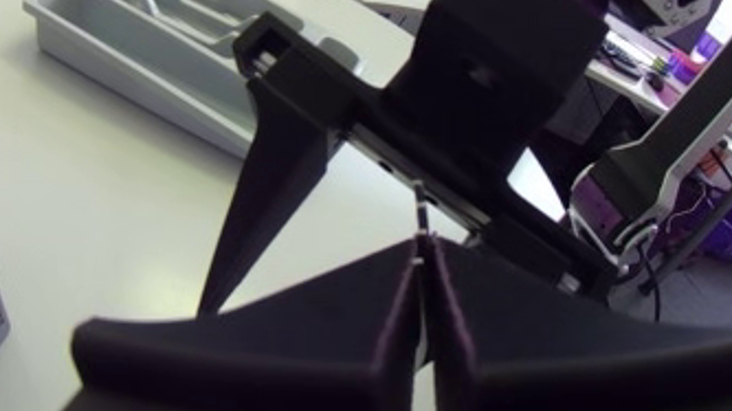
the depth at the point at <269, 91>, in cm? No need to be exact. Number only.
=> 15
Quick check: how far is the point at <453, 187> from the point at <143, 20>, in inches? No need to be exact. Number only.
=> 18
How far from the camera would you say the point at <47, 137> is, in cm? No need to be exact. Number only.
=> 38
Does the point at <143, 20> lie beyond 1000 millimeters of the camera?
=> No.
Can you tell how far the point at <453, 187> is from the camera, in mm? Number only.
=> 159
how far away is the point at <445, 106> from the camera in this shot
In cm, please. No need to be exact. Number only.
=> 15
